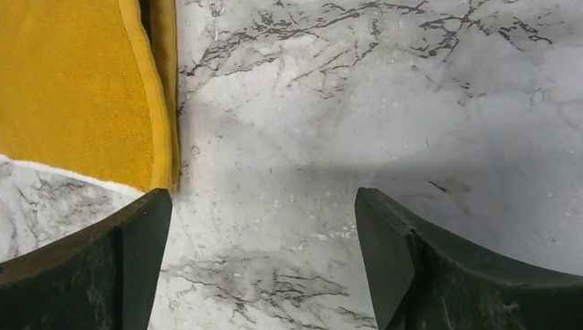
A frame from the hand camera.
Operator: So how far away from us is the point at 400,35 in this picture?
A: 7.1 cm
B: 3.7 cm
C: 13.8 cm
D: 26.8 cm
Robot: C
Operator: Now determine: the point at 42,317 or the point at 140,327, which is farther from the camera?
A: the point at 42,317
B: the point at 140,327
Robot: B
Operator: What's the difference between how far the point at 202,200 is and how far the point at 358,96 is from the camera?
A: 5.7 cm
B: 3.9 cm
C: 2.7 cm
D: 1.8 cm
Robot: A
